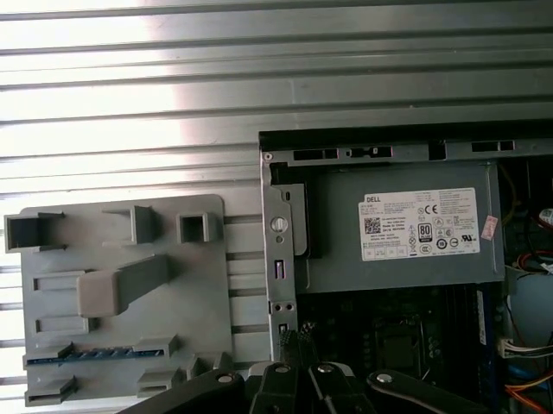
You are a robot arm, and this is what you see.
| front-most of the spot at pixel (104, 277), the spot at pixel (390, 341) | The spot at pixel (104, 277) |
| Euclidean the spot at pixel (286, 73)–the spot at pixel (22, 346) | 413 millimetres |
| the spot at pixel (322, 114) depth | 378 millimetres |
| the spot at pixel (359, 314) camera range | 353 millimetres |
